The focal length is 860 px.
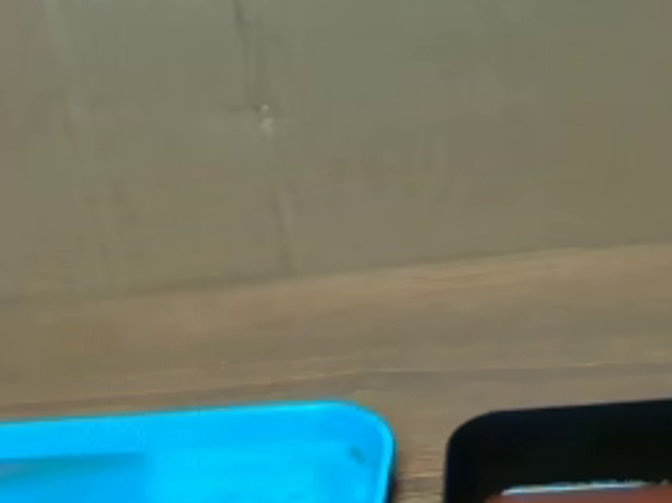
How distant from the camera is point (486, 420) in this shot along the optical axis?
36.8 centimetres

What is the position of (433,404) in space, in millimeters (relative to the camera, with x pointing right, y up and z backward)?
(54, -84, -464)

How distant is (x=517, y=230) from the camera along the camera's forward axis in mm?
621

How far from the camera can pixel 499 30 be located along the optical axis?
0.57 metres

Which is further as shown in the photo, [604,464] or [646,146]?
[646,146]

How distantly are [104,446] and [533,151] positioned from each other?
34.3 cm

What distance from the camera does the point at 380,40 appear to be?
590mm

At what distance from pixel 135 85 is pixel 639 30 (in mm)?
354

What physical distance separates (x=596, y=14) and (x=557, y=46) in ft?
0.10

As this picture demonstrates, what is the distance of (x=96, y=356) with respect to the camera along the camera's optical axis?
0.60 metres

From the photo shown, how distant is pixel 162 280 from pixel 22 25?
0.701 ft

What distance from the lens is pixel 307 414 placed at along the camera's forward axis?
0.45 m

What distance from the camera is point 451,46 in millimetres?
582

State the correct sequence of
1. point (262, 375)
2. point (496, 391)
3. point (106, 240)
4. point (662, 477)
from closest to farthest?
point (662, 477), point (496, 391), point (262, 375), point (106, 240)

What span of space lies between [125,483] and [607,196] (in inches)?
14.73

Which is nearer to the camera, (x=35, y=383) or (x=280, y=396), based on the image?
(x=280, y=396)

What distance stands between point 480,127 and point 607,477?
11.65 inches

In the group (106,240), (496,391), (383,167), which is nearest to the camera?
(496,391)

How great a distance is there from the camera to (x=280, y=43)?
0.60 meters

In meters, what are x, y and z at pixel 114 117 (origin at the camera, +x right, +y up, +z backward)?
(-0.162, 0.099, -0.649)

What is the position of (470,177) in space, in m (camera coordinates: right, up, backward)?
(0.098, 0.053, -0.613)

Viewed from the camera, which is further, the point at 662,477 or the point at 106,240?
the point at 106,240

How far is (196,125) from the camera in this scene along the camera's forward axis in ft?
2.10
